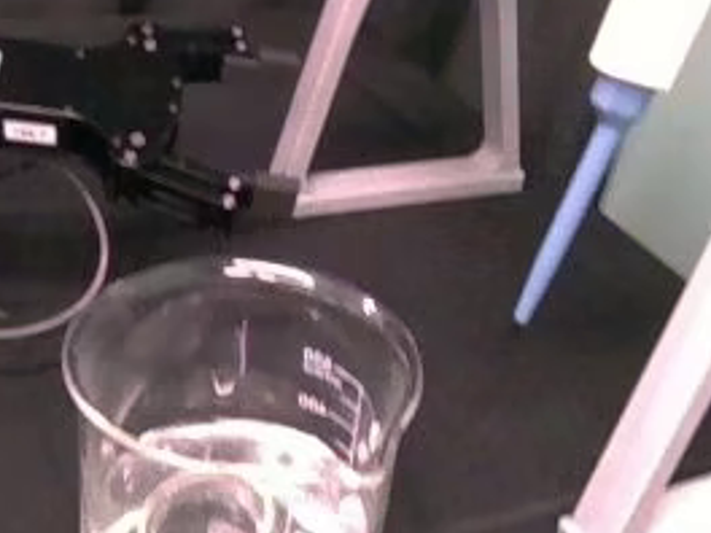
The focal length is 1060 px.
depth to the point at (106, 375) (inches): 11.7
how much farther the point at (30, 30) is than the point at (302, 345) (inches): 19.8
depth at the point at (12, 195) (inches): 23.0
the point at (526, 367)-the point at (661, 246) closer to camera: point at (526, 367)
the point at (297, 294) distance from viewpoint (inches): 12.6
